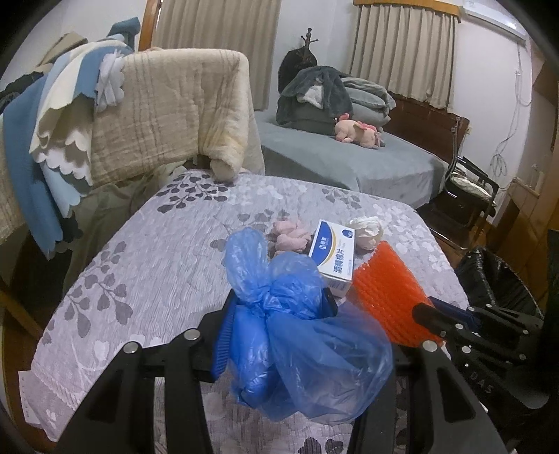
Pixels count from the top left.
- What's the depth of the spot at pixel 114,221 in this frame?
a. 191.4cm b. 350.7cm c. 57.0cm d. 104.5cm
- d.
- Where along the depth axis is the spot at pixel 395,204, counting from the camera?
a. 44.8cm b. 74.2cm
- a.
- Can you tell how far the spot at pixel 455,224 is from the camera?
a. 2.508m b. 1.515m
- b.
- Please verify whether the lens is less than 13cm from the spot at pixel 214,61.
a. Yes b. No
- b.
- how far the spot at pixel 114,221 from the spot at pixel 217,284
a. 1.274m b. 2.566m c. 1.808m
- a.
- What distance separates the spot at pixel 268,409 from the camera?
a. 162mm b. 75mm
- b.
